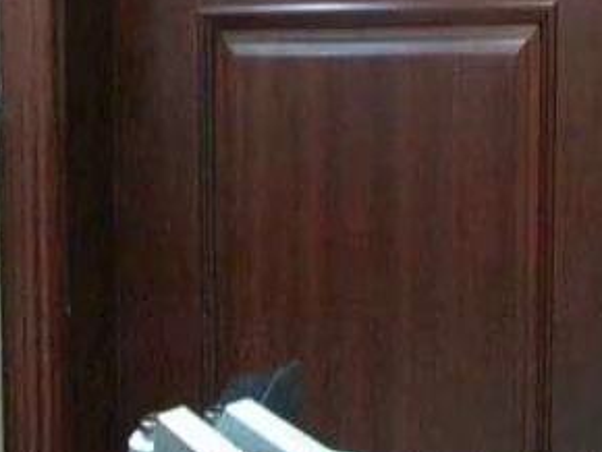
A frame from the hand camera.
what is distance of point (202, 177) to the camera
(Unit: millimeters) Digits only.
876
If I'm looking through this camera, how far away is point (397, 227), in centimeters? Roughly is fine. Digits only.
81
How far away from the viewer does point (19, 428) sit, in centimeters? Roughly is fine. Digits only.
85
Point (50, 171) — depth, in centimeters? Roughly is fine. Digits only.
82
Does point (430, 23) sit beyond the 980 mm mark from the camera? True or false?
false
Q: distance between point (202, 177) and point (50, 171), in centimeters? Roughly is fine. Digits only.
17
